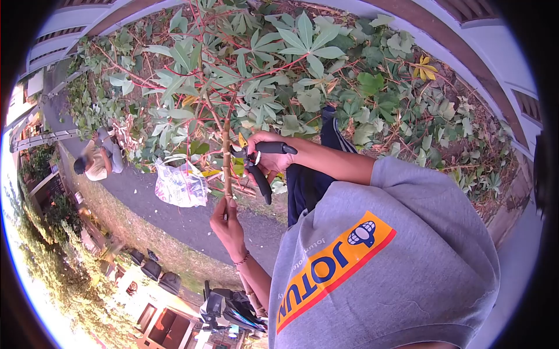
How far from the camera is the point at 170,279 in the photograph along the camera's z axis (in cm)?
281.4

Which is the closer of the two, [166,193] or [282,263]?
[282,263]

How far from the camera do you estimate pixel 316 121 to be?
118.6 cm

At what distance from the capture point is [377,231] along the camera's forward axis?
198mm

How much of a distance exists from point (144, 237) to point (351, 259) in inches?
153.52

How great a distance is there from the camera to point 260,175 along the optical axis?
0.389m

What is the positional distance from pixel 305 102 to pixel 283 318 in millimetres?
1152

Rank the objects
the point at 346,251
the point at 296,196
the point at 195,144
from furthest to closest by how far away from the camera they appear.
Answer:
the point at 195,144, the point at 296,196, the point at 346,251

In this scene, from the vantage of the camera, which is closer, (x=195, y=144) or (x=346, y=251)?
(x=346, y=251)

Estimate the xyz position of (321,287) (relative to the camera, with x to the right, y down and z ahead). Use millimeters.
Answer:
(59, 141, 190)

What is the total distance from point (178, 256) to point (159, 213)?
1.083 metres

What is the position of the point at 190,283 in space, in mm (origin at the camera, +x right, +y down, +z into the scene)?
(-1987, 2534, 3318)

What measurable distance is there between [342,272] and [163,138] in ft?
2.188

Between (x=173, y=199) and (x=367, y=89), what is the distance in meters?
1.810

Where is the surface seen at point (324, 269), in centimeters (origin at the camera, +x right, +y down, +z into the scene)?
(6.6, 12.4, 20.7)

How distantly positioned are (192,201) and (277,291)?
1.474 meters

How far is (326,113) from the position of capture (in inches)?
45.93

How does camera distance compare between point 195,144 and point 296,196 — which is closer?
point 296,196

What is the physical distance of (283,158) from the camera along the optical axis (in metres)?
0.394

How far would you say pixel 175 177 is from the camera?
1497 millimetres

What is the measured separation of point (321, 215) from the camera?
1.042 feet

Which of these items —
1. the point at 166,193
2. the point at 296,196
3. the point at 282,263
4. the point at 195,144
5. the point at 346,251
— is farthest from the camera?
the point at 166,193

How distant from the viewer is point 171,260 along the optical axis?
113.06 inches
